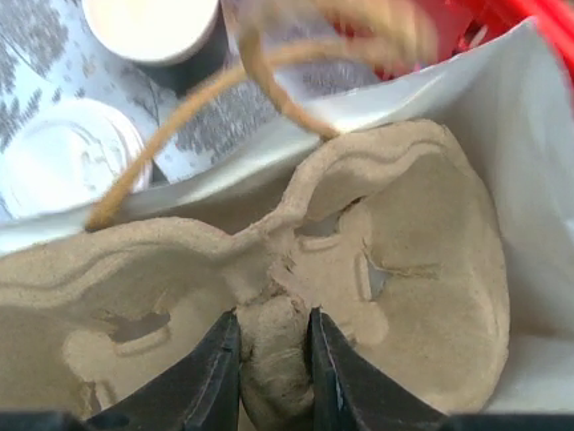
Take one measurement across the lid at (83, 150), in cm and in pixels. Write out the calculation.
Real span ≈ 8.3 cm
Endpoints: (5, 173), (138, 135)
Apparent span = √((138 - 5)² + (173 - 135)²) = 138 px
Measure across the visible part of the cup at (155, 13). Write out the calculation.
Real span ≈ 8.5 cm
Endpoints: (85, 13), (222, 13)
Apparent span = 222 - 85 = 137 px
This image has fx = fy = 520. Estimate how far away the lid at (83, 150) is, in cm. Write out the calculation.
Depth = focal length × real span / apparent span = 520 × 8.3 / 138 = 31.3 cm
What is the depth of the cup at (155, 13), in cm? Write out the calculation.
Depth = focal length × real span / apparent span = 520 × 8.5 / 137 = 32.3 cm
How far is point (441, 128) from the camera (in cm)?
16.5
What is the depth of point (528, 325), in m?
0.196
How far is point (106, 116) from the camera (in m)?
0.306
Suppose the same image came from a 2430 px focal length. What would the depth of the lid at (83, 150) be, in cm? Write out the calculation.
Depth = focal length × real span / apparent span = 2430 × 8.3 / 138 = 146.2 cm
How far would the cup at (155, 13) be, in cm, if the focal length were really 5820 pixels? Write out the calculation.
Depth = focal length × real span / apparent span = 5820 × 8.5 / 137 = 361.1 cm
